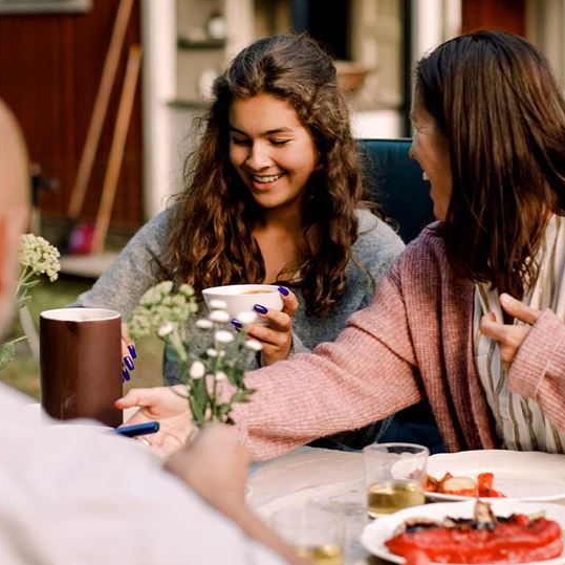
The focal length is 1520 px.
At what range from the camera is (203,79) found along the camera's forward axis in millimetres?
11813

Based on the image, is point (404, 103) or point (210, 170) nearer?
point (210, 170)

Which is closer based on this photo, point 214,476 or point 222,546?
point 222,546

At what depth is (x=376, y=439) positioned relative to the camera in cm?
356

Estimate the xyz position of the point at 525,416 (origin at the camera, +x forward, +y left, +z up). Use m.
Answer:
(2.80, -0.44, -0.25)

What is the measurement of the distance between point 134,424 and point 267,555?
1265 millimetres

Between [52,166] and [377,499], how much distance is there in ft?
35.2

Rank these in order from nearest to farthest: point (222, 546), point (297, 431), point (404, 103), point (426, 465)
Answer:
point (222, 546), point (426, 465), point (297, 431), point (404, 103)

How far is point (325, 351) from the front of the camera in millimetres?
2993

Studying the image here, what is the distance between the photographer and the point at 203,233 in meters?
3.66

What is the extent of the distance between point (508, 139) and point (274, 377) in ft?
2.04

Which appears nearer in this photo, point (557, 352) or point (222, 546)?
point (222, 546)

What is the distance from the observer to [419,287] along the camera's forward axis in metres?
3.02

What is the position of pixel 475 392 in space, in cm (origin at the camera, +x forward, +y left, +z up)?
(294, -37, -21)

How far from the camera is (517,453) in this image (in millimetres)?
2659

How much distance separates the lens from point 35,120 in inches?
512

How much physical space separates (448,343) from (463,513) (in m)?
0.78

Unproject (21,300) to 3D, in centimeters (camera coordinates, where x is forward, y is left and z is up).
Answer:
(293, 50, -3)

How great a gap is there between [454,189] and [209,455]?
1.26 meters

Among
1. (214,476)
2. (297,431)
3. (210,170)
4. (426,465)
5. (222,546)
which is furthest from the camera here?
(210,170)

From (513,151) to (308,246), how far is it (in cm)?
101

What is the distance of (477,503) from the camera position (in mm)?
2126

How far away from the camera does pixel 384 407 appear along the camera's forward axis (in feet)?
9.85
